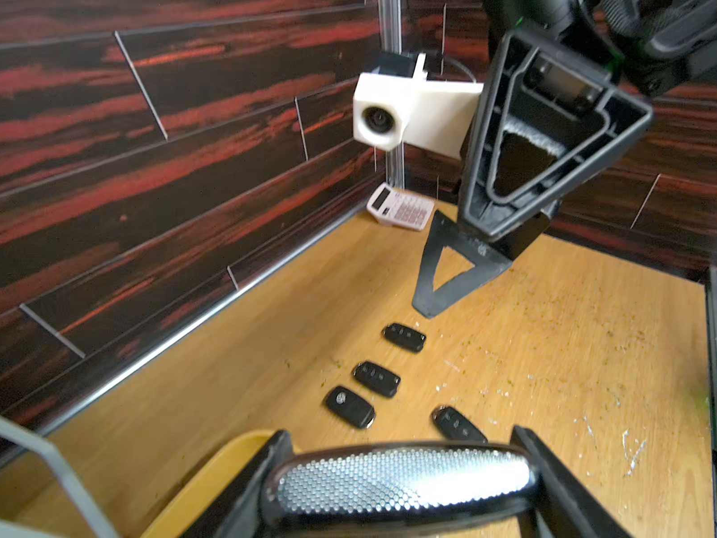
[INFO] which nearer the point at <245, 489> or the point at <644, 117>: the point at <245, 489>
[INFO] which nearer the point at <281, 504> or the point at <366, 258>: the point at <281, 504>
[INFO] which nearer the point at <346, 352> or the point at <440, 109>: the point at <440, 109>
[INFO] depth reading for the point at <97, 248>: 17.7 inches
